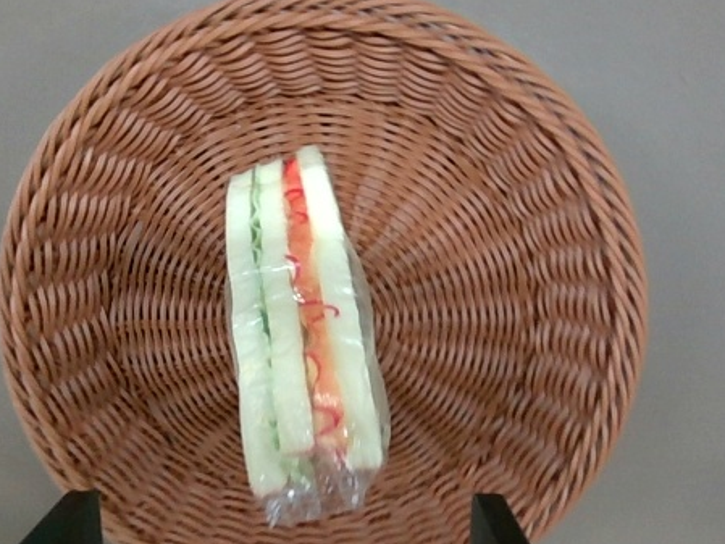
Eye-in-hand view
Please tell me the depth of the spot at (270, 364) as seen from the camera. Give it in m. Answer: 0.231 m
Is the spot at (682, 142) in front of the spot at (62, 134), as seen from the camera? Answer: Nope
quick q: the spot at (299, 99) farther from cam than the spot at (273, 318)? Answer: Yep
